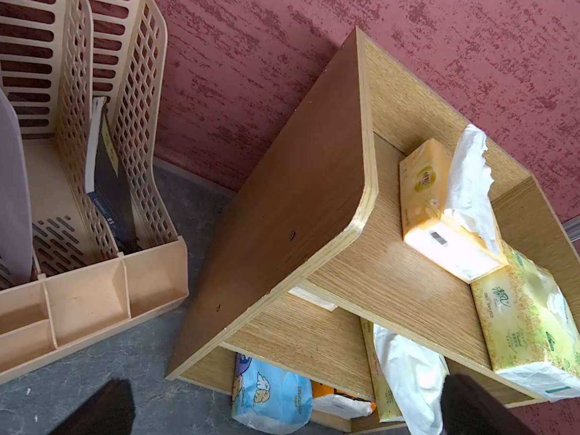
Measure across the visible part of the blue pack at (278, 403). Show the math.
Real size: about 11.7 cm
Edge pixels: (233, 386), (310, 415)
Size in the image = sqrt((310 - 233)^2 + (415 - 386)^2) = 82 px
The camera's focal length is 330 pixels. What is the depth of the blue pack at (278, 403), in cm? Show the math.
Depth = focal length * real size / size in the image = 330 * 11.7 / 82 = 47.1 cm
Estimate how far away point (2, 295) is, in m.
0.322
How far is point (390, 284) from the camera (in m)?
0.284
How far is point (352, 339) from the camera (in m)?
0.429
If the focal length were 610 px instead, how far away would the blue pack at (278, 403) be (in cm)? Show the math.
Depth = focal length * real size / size in the image = 610 * 11.7 / 82 = 87.0 cm
